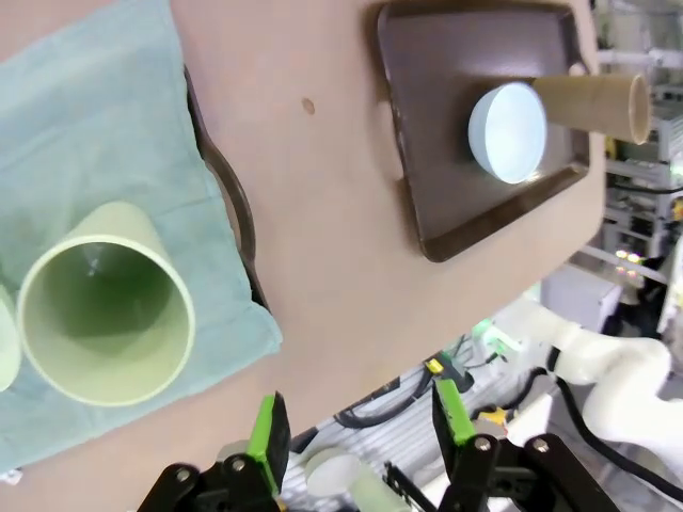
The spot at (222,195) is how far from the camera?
It's about 319 mm away.

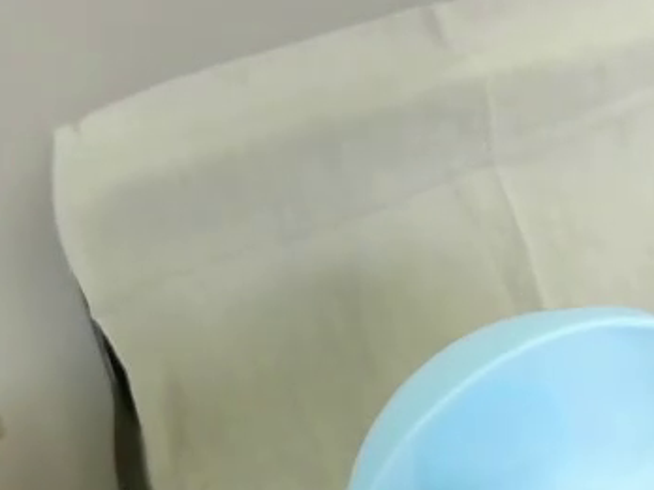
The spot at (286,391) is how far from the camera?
It's about 301 mm away.

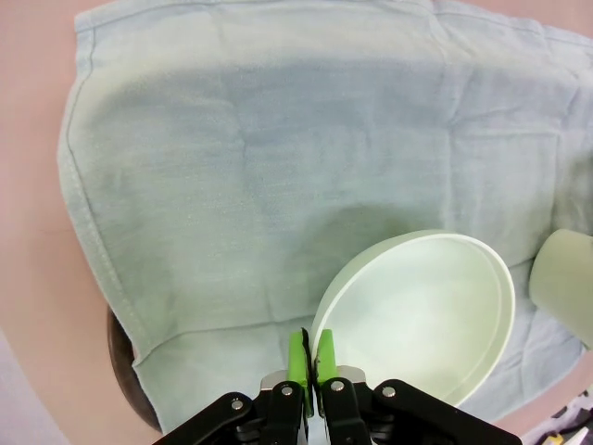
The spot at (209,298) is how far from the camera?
It's about 171 mm away.

